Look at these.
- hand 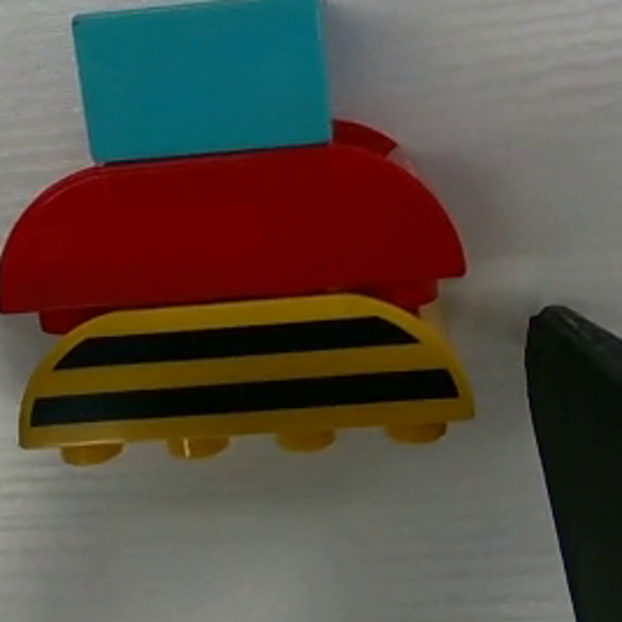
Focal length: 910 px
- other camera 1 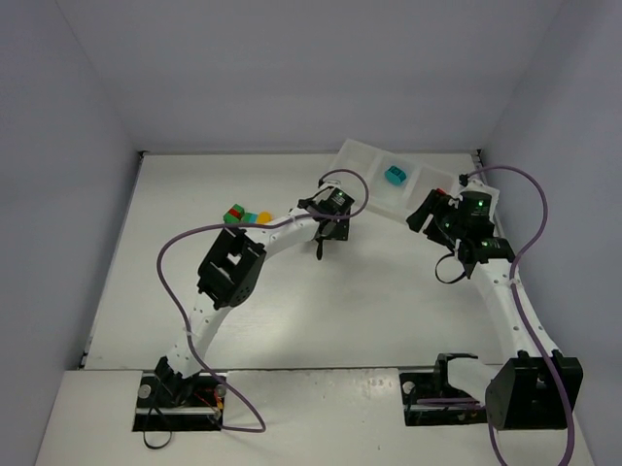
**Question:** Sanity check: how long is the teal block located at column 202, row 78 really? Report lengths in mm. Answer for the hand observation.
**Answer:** 31 millimetres.

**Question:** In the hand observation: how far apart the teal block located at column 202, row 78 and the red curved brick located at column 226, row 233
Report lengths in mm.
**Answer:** 20 millimetres.

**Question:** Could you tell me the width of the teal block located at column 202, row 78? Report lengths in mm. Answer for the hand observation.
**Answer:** 19 millimetres.

